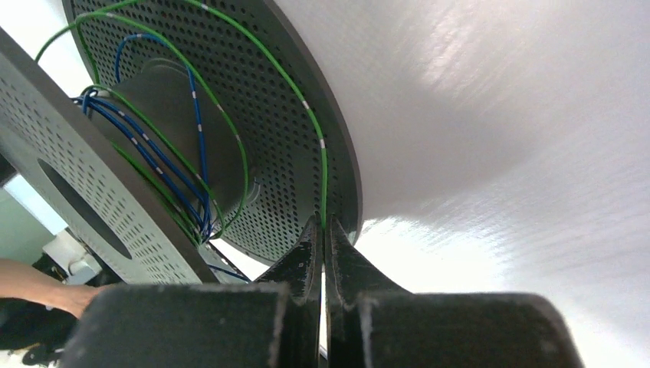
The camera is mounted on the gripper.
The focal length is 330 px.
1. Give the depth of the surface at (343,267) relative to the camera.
8.8 centimeters.
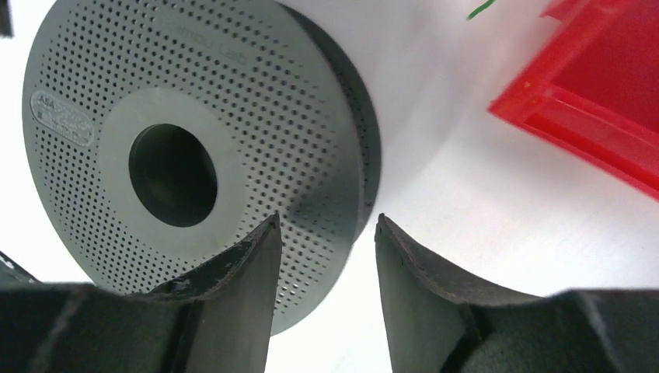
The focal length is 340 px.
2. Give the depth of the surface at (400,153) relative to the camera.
20.0 centimeters.
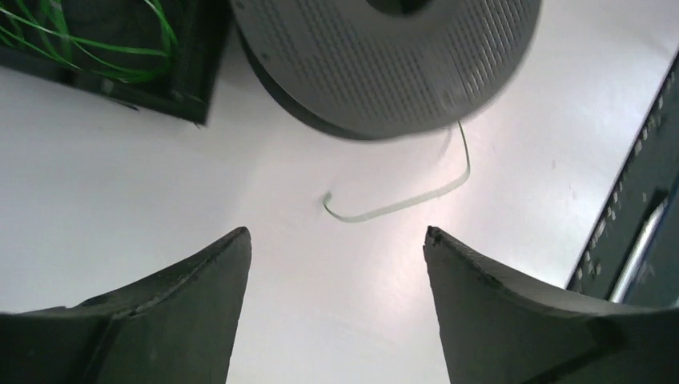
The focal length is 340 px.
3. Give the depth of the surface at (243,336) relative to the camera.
26.9 centimeters.
